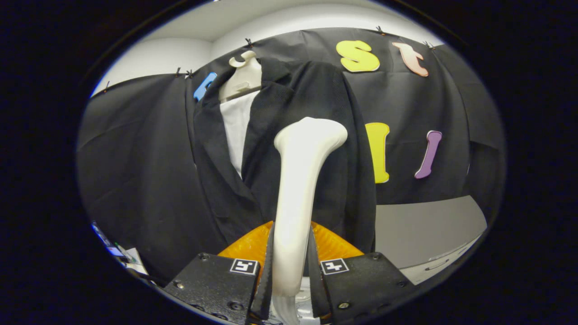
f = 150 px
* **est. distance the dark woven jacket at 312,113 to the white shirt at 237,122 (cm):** 15.1
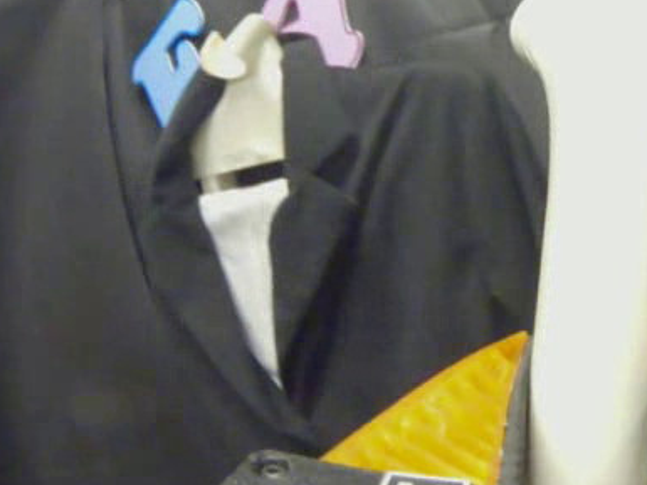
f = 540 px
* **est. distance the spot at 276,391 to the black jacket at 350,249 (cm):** 17.8
